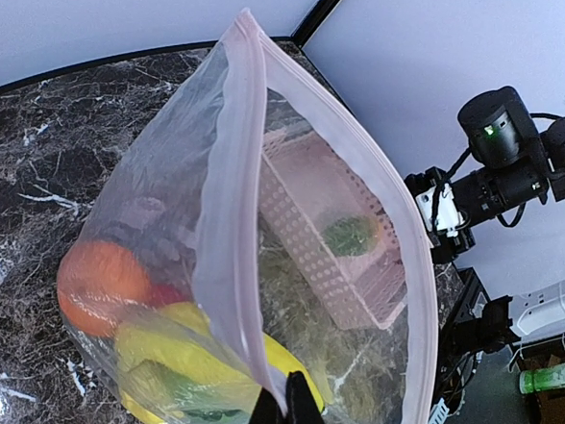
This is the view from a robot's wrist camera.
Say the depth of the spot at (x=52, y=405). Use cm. 23.6 cm
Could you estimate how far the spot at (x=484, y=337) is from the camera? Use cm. 48.0 cm
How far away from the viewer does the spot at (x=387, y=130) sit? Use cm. 73.8 cm
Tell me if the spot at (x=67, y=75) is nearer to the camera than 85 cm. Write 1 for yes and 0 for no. 1
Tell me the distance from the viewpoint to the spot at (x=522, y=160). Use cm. 27.2 cm
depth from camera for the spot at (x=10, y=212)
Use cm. 28.7 cm
